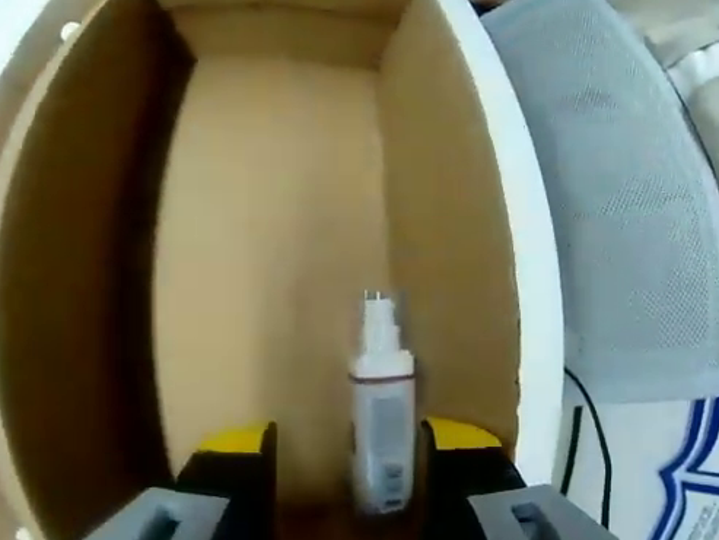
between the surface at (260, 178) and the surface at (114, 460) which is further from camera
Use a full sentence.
Checking the surface at (260, 178) against the surface at (114, 460), the farther from the camera turns out to be the surface at (260, 178).

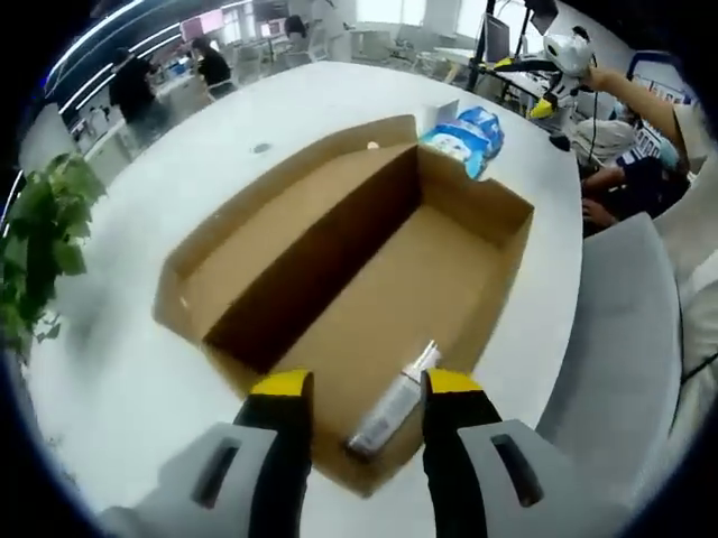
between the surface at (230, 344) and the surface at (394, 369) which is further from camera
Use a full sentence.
Checking the surface at (230, 344) against the surface at (394, 369), the farther from the camera turns out to be the surface at (394, 369).

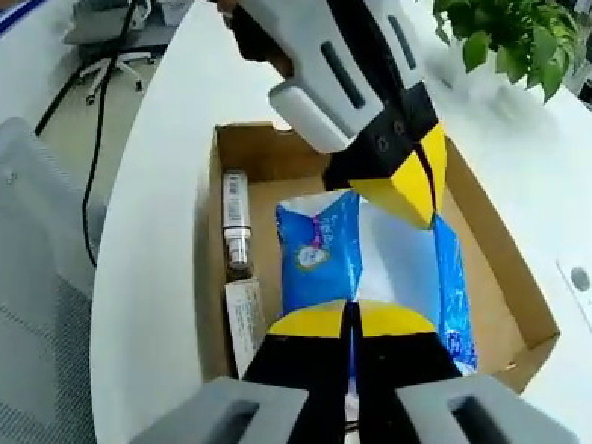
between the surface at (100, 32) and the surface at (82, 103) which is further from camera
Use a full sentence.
Checking the surface at (100, 32) against the surface at (82, 103), the farther from the camera turns out to be the surface at (82, 103).

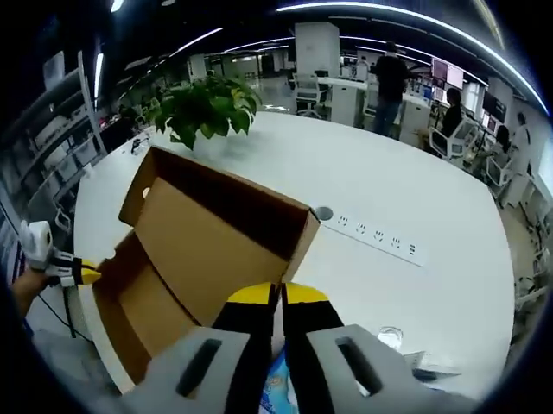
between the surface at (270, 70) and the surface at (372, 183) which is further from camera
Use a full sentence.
Checking the surface at (270, 70) against the surface at (372, 183), the farther from the camera turns out to be the surface at (270, 70).

